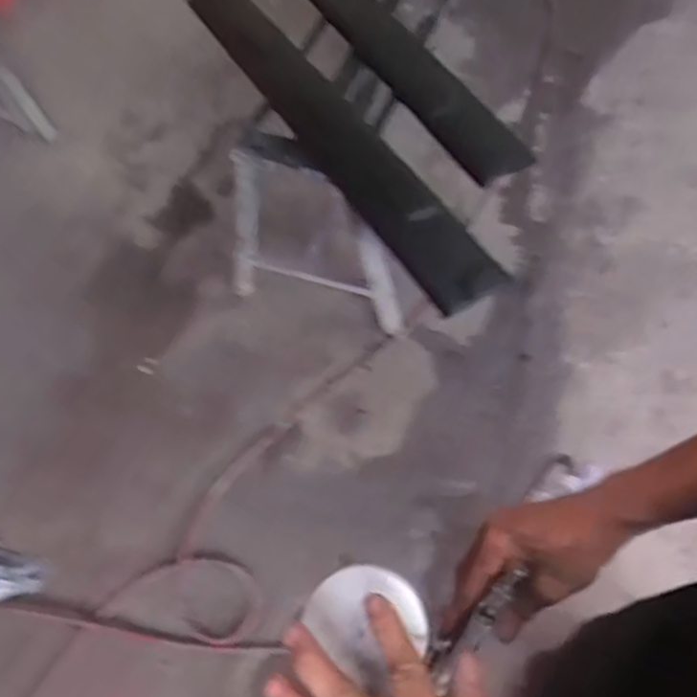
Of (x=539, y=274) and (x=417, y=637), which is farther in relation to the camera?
(x=539, y=274)

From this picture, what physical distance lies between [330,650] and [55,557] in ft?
3.829

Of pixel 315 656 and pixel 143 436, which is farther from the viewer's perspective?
pixel 143 436

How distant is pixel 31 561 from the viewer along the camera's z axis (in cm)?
138.2

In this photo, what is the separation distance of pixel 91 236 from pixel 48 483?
66.6 centimetres

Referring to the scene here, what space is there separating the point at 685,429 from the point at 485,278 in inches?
24.60

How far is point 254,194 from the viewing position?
55.52 inches

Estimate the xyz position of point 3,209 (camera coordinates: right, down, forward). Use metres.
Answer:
(-0.887, -0.358, 1.727)

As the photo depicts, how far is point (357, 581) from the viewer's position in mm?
426

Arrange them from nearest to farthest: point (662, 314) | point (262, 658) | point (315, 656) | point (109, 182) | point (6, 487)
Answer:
1. point (315, 656)
2. point (262, 658)
3. point (6, 487)
4. point (662, 314)
5. point (109, 182)

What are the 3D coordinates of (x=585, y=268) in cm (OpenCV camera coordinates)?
(59.5, -20.1, 170.5)

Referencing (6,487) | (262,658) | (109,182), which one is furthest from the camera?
(109,182)

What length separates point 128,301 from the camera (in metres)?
1.683

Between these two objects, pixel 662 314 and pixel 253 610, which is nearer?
pixel 253 610

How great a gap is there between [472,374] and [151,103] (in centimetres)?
127.6

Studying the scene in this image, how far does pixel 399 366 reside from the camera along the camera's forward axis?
5.127 ft

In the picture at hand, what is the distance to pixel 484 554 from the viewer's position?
20.47 inches

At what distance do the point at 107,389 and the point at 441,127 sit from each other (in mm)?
921

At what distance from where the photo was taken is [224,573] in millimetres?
1289

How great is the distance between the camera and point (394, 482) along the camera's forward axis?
1476mm

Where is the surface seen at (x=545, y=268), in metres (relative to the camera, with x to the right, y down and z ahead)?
(0.493, -0.200, 1.701)

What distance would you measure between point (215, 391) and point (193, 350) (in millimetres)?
125

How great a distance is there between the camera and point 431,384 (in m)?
1.538
